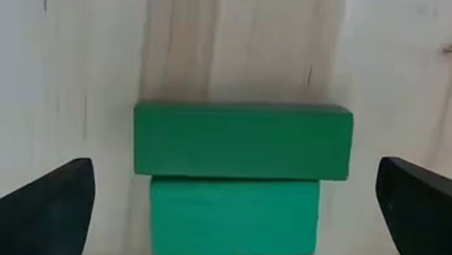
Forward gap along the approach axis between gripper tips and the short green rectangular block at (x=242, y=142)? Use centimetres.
3.6 centimeters

